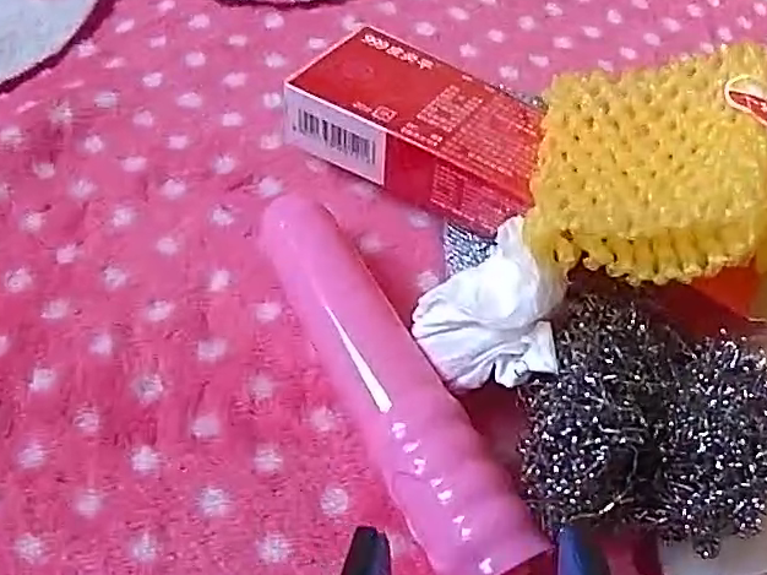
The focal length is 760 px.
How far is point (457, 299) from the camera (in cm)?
16.6
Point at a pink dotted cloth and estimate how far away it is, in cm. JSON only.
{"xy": [27, 446], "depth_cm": 15.2}
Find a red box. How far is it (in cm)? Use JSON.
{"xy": [380, 109], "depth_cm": 19.1}
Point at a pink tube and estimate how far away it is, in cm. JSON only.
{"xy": [456, 497], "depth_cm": 14.9}
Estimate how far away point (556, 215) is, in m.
0.160
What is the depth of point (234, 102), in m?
0.224
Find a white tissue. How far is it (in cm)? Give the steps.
Position in the image: (483, 325)
Edge pixels: (433, 363), (558, 277)
Size in pixels = √((558 - 433)² + (363 - 277)²) = 152 px
Actual size ≈ 3.4 cm
Depth = focal length × actual size / size in pixels = 760 × 3.4 / 152 = 17.0 cm
